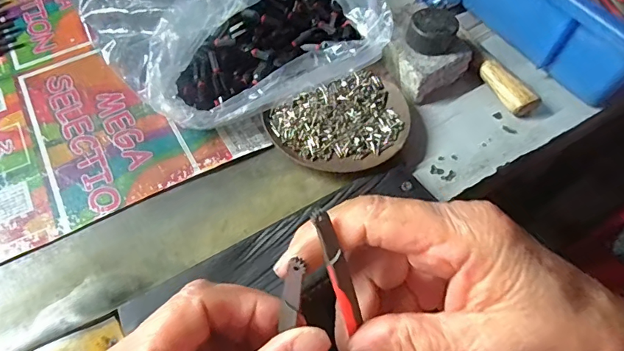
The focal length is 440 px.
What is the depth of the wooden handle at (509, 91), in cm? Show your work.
Opposite edges: (481, 63), (532, 111)
Physical span ~ 6.0 cm
Span in pixels = sqrt((532 - 481)**2 + (111 - 63)**2) = 70 px
Distance from the camera = focal length * physical span / span in pixels = 440 * 6.0 / 70 = 37.7 cm
